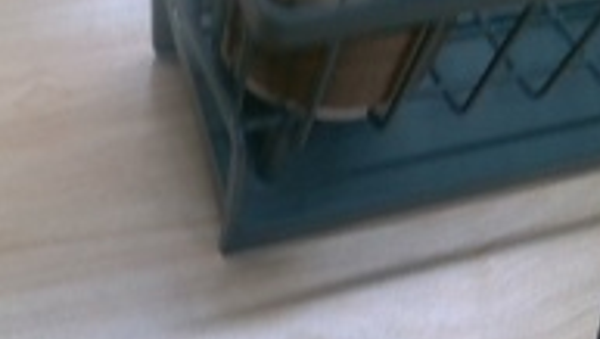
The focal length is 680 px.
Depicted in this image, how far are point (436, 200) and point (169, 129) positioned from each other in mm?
99

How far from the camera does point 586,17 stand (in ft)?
0.890

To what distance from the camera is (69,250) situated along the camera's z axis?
214 millimetres

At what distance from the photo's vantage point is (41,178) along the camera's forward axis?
0.226m

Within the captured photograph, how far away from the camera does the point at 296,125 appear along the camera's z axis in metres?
0.193

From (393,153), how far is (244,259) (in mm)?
62

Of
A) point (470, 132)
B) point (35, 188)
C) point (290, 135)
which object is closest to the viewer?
point (290, 135)

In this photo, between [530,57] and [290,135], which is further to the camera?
[530,57]

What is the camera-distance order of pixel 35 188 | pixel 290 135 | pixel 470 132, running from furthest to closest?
pixel 470 132 > pixel 35 188 > pixel 290 135

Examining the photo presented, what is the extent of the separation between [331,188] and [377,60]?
0.061m

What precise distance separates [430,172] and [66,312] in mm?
129

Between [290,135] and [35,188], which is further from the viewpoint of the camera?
[35,188]

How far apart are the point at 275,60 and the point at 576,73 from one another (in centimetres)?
14.1

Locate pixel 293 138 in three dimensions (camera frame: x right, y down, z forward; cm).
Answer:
(-0.2, -0.9, 19.8)

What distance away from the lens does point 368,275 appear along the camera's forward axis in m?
0.230

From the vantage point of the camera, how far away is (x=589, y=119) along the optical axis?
26.4cm

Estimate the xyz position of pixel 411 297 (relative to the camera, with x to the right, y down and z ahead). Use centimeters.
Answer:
(3.6, 4.2, 22.8)

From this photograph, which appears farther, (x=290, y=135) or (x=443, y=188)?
(x=443, y=188)

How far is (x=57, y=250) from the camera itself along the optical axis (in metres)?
0.213

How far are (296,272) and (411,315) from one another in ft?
0.130

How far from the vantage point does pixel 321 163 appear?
22.8cm

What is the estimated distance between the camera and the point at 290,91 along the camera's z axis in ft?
0.606

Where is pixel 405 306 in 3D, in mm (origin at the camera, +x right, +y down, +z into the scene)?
(34, 45, 226)
